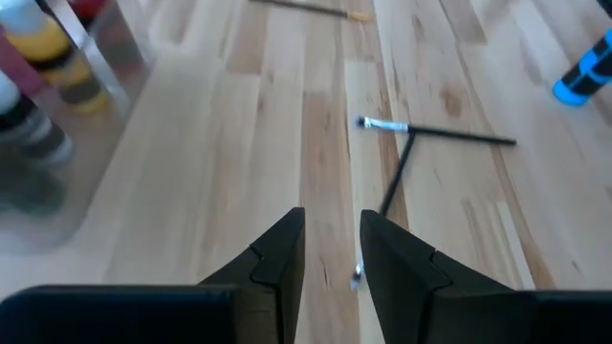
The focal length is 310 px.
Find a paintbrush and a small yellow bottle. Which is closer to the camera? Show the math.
Paintbrush: at (360, 17), depth ≈ 38.2 cm
Small yellow bottle: at (36, 36), depth ≈ 22.2 cm
Comparison: 22.2 < 38.2
Closer: small yellow bottle
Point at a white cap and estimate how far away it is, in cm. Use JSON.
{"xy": [22, 14], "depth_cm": 20.9}
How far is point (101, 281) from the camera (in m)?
0.212
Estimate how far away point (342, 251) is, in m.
0.232
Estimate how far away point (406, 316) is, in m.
0.070
